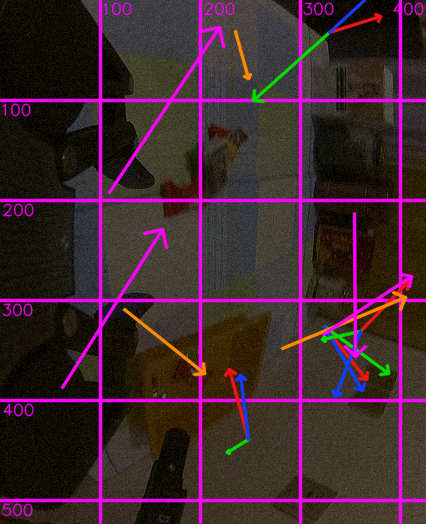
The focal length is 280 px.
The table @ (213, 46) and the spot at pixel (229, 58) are 4 centimetres apart.
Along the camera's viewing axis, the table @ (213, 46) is 32 centimetres out.
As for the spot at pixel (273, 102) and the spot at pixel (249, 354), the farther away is the spot at pixel (249, 354).
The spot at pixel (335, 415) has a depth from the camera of 51 centimetres.
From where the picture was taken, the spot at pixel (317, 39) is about 51 centimetres away.
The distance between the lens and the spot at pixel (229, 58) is 35 centimetres.
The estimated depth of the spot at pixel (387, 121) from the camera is 46 centimetres.
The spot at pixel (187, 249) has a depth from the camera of 40 centimetres.
